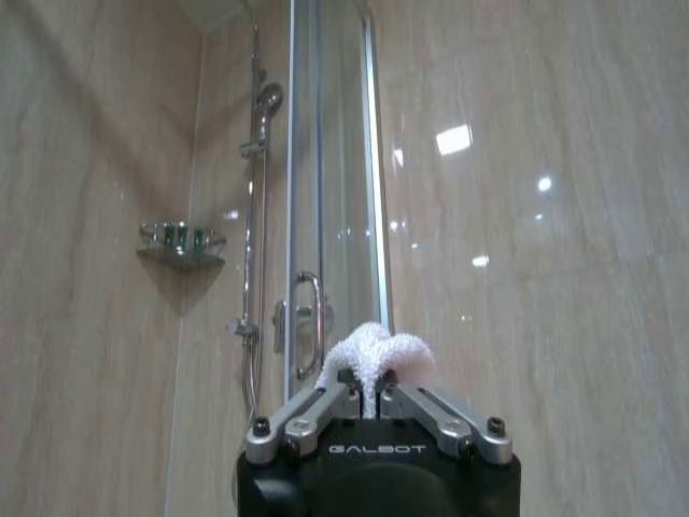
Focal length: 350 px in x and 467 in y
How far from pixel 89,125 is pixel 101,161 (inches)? Approximately 3.6 in.
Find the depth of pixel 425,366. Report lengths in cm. 20.2 cm from the camera.
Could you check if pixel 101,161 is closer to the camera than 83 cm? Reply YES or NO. NO.
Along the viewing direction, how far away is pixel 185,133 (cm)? I'd estimate 152.5 cm.
